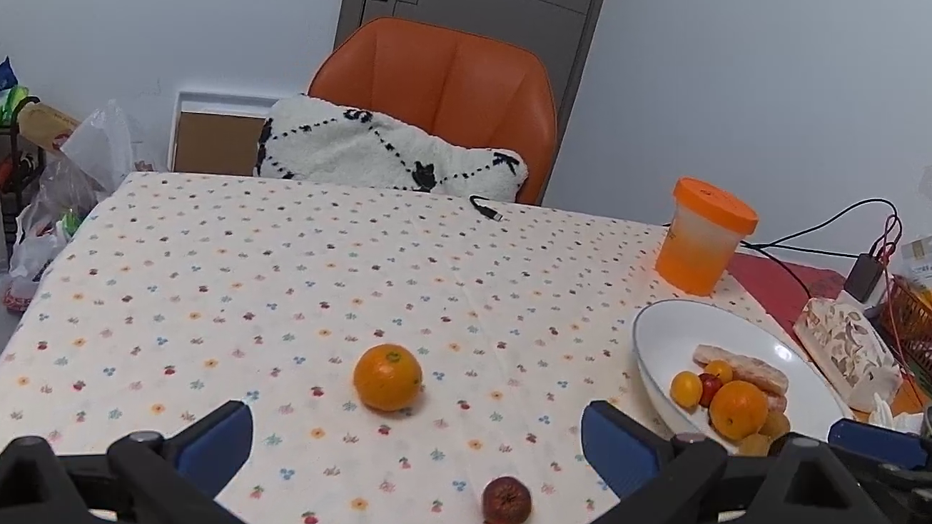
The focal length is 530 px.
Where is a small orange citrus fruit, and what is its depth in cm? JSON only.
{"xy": [387, 375], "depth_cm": 28.5}
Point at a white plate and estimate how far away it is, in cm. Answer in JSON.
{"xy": [668, 333], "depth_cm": 39.8}
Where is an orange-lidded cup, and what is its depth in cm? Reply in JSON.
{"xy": [711, 220], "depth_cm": 48.2}
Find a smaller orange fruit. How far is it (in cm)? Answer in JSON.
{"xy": [684, 388], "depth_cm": 34.0}
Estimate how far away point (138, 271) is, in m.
0.353
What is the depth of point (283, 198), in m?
0.507
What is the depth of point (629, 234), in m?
0.633
